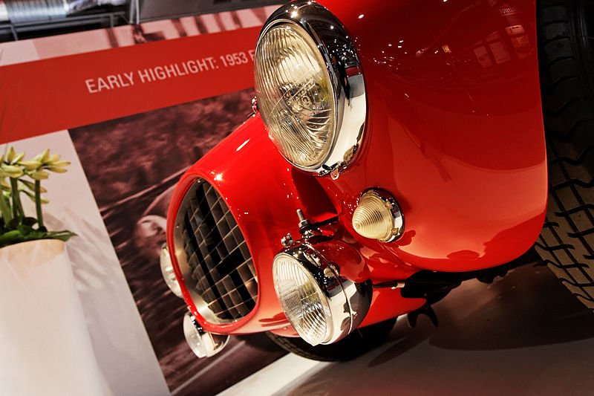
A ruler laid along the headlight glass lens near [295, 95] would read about 16.9 cm.
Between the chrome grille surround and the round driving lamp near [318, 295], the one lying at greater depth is the chrome grille surround.
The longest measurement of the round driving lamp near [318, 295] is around 13.3 cm.
